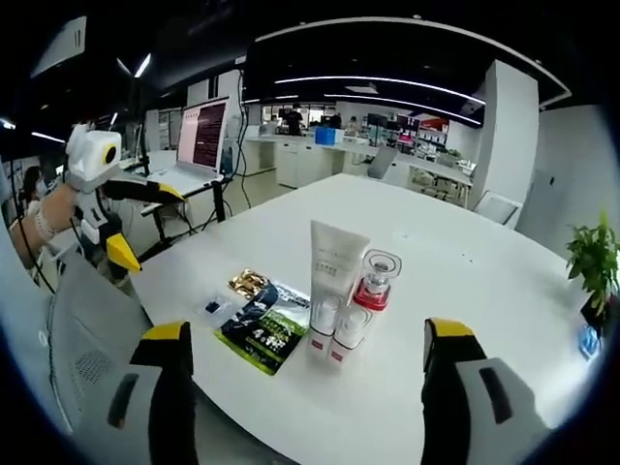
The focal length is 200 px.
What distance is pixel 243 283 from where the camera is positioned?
367 mm

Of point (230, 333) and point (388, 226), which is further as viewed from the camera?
point (388, 226)

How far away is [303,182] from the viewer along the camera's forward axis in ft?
9.67

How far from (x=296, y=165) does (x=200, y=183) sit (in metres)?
2.54

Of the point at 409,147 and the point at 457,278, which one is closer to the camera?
the point at 457,278

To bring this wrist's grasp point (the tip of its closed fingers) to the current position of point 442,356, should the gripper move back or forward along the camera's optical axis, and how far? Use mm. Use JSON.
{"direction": "back", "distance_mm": 66}

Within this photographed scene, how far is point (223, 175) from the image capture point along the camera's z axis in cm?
55.0

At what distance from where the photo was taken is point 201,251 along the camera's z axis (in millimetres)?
443

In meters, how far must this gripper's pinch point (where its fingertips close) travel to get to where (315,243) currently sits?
0.09

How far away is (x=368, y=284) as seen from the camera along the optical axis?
0.19 meters

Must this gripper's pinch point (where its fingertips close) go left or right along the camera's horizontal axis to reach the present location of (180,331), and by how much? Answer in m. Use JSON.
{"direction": "left", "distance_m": 0.076}

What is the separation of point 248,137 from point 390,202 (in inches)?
128.14

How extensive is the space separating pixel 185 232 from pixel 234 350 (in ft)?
5.81

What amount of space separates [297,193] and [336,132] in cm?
233.6

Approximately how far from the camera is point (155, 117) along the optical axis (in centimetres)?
350.1

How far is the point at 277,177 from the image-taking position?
322.6cm

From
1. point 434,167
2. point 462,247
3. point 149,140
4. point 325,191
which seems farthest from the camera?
point 149,140

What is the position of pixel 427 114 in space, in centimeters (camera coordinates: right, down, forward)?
(335.1, -329.2, 429.5)

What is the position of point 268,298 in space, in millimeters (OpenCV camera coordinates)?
(-68, 115, 336)

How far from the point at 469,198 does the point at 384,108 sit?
4.25m

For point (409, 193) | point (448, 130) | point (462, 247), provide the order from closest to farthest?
point (462, 247) < point (409, 193) < point (448, 130)

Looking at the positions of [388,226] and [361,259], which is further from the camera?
[388,226]

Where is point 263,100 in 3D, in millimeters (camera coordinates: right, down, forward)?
(-1256, -3775, 4862)

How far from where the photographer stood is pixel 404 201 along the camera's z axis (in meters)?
0.83

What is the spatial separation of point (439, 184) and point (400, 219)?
11.855 feet

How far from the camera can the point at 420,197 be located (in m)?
0.91

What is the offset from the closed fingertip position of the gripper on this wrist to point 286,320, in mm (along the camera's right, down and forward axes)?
(-45, 82, 170)
